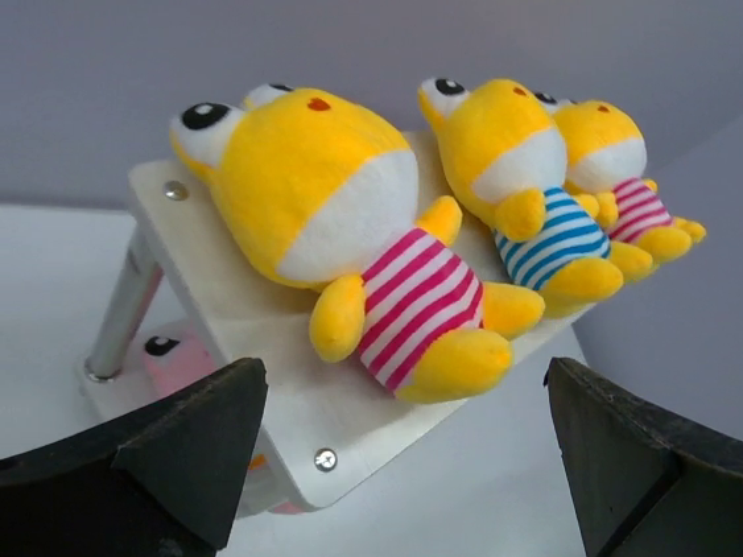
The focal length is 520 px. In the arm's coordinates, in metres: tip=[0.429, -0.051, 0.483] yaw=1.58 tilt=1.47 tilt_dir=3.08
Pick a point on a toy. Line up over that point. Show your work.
Toy: at (309, 174)
Going straight down, the gripper lands at: (133, 547)
Offset right in the picture ≈ -0.021 m, ignoring height (the point only appears right of the landing spot because of the viewpoint)
Offset up in the picture ≈ 0.108 m
Picture right, in the arm's axes = (cos(yaw), sin(yaw)) = (cos(1.58), sin(1.58)) = (-0.009, 1.000)
Picture up, in the arm's axes = (-sin(yaw), cos(yaw)) = (-1.000, -0.009)
Move = offset right × picture right + offset up × picture up = -0.021 × (-0.009, 1.000) + 0.108 × (-1.000, -0.009) = (-0.108, -0.022) m
Goal = tip + move = (0.429, -0.051) + (-0.108, -0.022) = (0.321, -0.073) m
Length of the move = √((-0.108)² + (-0.022)²) = 0.110 m
Lined up already (within 0.02 m)? 0.110 ≥ 0.02, so no
